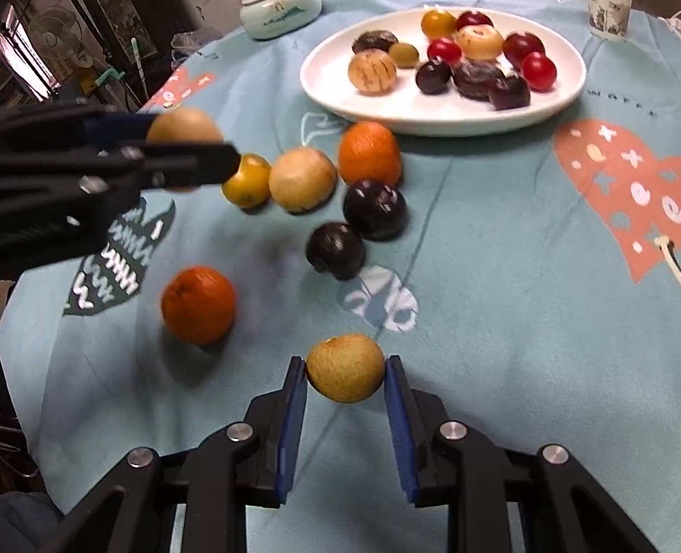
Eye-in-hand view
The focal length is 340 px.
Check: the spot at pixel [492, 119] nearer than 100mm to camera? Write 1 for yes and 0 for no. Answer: 0
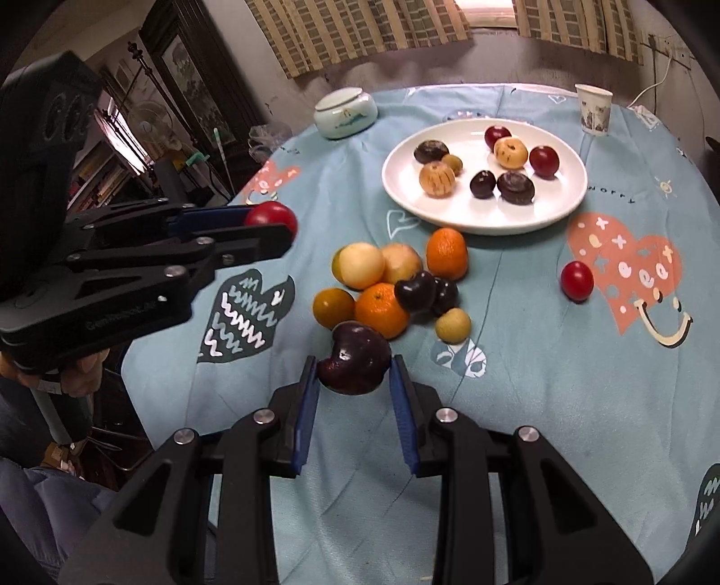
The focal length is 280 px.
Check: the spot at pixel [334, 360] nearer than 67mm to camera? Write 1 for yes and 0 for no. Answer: 0
